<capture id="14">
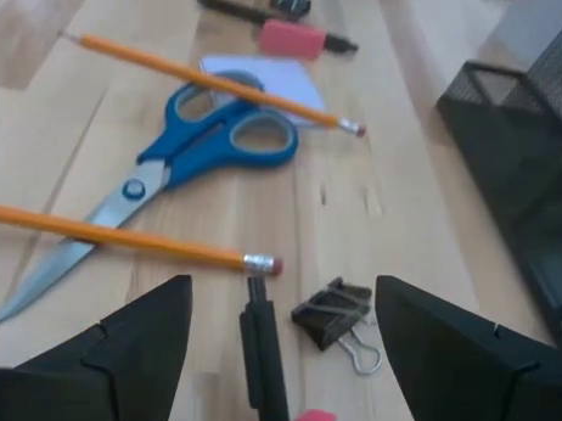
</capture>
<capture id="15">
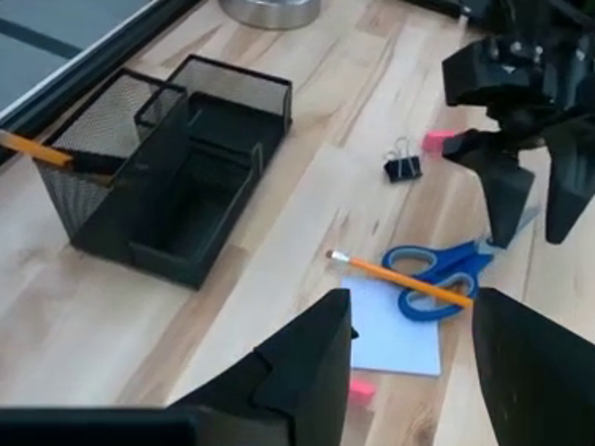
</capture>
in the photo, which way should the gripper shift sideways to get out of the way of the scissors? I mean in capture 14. right
